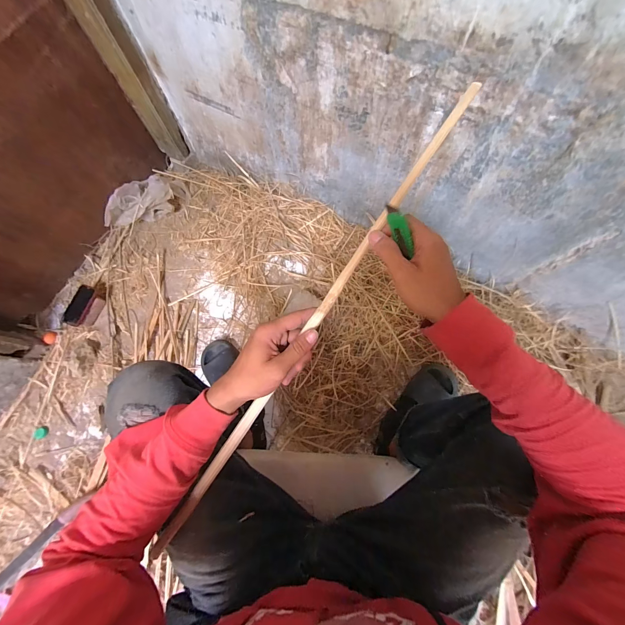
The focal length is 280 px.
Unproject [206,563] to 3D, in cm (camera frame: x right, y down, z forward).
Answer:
(-15.7, 37.1, 41.2)

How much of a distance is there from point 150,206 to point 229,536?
1.017 meters

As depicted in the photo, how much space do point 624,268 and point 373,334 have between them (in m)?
0.585

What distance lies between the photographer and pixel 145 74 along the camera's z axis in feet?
2.655

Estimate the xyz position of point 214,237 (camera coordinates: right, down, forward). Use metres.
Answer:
(-0.355, -0.271, 1.009)

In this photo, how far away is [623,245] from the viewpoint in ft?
1.891

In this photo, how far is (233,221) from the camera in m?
1.004

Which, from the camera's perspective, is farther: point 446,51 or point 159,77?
point 159,77

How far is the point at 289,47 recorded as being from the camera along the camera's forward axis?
0.570 m

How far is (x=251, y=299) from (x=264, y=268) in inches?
4.69

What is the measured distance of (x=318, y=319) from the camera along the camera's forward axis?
35.0 centimetres

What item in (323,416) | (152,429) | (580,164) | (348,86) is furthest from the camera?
(323,416)

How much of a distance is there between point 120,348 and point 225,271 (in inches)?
16.75

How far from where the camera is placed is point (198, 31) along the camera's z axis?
2.074ft

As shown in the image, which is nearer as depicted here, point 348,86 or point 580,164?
point 580,164

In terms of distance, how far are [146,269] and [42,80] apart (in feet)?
1.727

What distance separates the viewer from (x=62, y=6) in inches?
26.44

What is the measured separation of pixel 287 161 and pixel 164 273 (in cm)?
56.7

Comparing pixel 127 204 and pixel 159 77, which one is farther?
pixel 127 204

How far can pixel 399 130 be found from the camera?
1.998 ft

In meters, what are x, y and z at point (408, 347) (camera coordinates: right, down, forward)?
(0.292, 0.107, 0.853)

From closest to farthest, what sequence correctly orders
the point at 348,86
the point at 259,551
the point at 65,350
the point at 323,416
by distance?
the point at 259,551, the point at 348,86, the point at 323,416, the point at 65,350

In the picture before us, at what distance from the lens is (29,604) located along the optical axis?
255 millimetres
